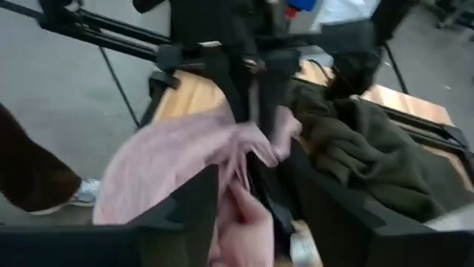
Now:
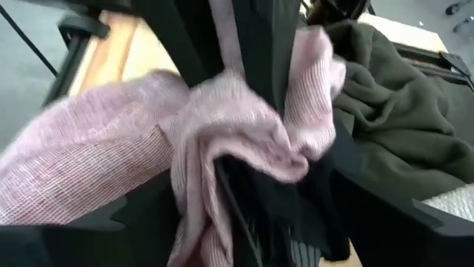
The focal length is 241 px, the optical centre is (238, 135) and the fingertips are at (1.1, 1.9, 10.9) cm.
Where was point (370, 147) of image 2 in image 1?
[361, 194]
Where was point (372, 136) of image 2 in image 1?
[365, 186]
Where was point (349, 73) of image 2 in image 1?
[347, 136]
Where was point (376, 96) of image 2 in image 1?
[367, 156]
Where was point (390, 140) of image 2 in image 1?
[378, 191]
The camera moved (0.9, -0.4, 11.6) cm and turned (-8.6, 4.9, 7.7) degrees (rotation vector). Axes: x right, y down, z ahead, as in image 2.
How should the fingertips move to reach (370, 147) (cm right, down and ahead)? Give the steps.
Same point in image 1: (361, 194)
Lens distortion: small
Without the rotation = (361, 194) rotated by (8.6, -4.9, -7.7) degrees = (338, 141)
Disparity in x = 338 − 370 = -32 px
Pixels from centre = 338 − 238 = 100 px
Depth = (focal length × move right − pixels from centre × move ahead) / disparity = (241 × 0.9 − 100 × 11.6) / (-32) = (216.9 − 1160) / (-32) = -943.1 / (-32) = 29.5 cm
Right of the camera = (x − centre x) × depth / focal length = (370 − 238) × 29.5 / 241 = 16.2 cm
Down from the camera = (y − centre y) × depth / focal length = (147 − 135) × 29.5 / 241 = 1.5 cm
Offset = (right, down, depth) − fingertips = (16.2, 1.5, 29.5) − (1.1, 1.9, 10.9) = (15.1, -0.4, 18.6) cm
Would the fingertips close on that exact spot? no
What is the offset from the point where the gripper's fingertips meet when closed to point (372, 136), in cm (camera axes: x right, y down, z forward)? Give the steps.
Same point in image 1: (365, 186)
Lens distortion: small
Without the rotation = (365, 186) rotated by (8.6, -4.9, -7.7) degrees = (341, 133)
Disparity in x = 341 − 372 = -31 px
Pixels from centre = 341 − 238 = 103 px
Depth = (focal length × move right − pixels from centre × move ahead) / disparity = (241 × 0.9 − 103 × 11.6) / (-31) = (216.9 − 1194.8) / (-31) = -977.9 / (-31) = 31.5 cm
Right of the camera = (x − centre x) × depth / focal length = (372 − 238) × 31.5 / 241 = 17.5 cm
Down from the camera = (y − centre y) × depth / focal length = (136 − 135) × 31.5 / 241 = 0.1 cm
Offset = (right, down, depth) − fingertips = (17.5, 0.1, 31.5) − (1.1, 1.9, 10.9) = (16.4, -1.8, 20.6) cm
Would the fingertips close on that exact spot? no
